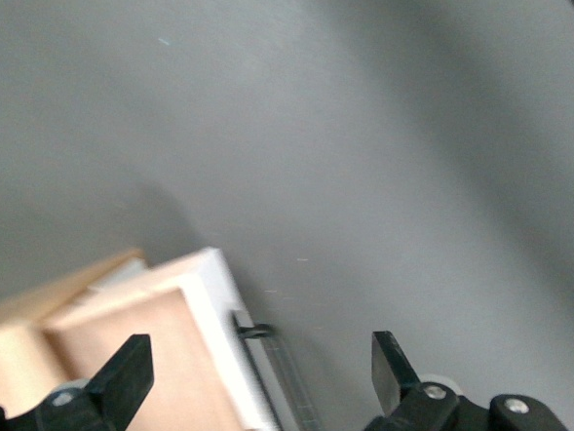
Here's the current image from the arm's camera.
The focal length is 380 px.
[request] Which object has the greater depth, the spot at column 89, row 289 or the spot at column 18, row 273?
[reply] spot at column 18, row 273
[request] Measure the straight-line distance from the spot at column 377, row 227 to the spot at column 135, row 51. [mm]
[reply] 359
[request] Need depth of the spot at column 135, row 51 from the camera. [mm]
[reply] 443
